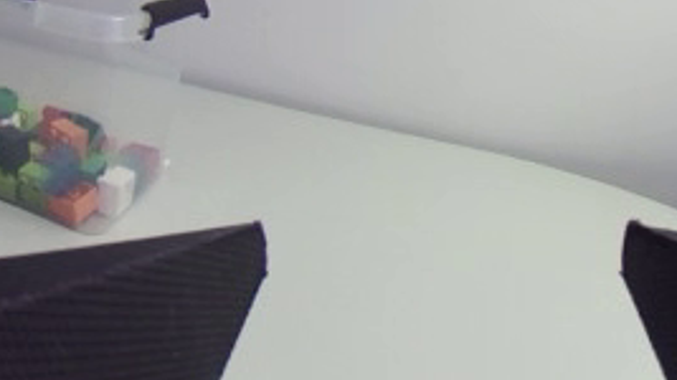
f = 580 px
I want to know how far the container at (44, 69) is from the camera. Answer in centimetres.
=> 37.5 cm
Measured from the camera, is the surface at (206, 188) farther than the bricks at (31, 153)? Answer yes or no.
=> Yes
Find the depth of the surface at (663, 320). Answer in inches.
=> 3.3 in
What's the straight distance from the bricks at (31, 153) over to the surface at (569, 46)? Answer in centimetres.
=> 67.5 cm
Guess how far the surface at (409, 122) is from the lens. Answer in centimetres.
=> 82.1 cm
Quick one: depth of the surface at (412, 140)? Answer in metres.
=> 0.782 m
